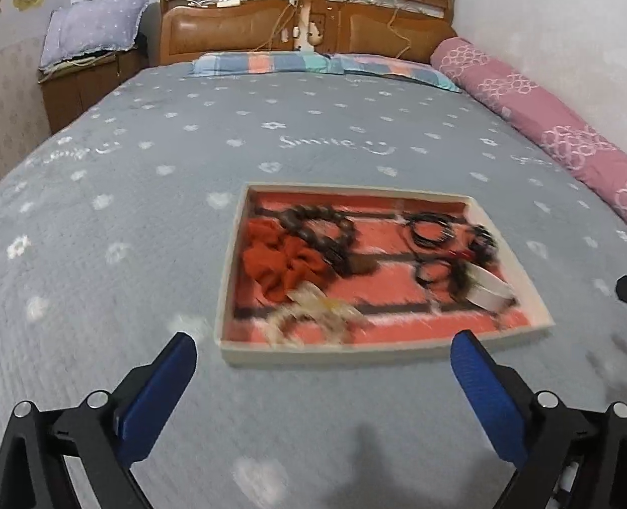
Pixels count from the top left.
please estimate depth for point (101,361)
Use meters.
0.228
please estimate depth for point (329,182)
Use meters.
0.482
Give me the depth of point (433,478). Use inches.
7.1
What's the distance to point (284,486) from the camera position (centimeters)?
17.8
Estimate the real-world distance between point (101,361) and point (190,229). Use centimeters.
20.3
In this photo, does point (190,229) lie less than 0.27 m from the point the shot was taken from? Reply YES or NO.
NO
